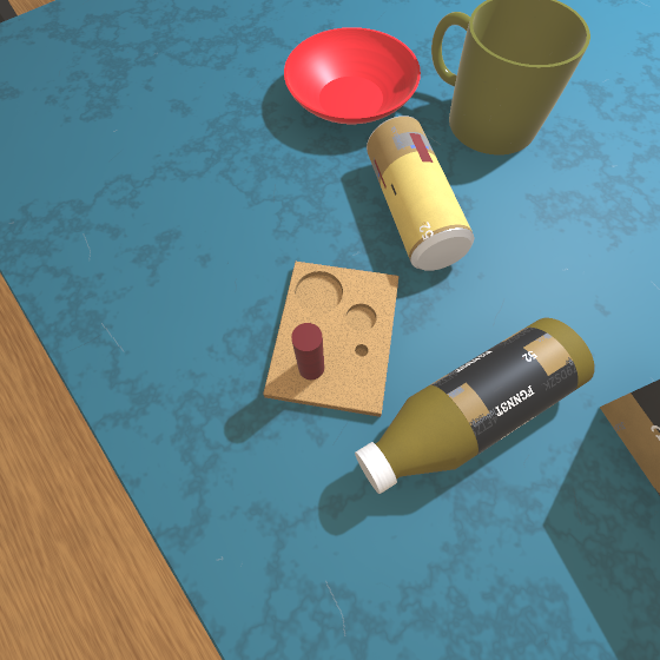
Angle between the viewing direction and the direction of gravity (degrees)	24
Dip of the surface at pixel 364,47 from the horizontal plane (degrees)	45
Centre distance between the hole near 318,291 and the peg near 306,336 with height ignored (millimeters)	66
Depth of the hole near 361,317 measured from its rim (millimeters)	6
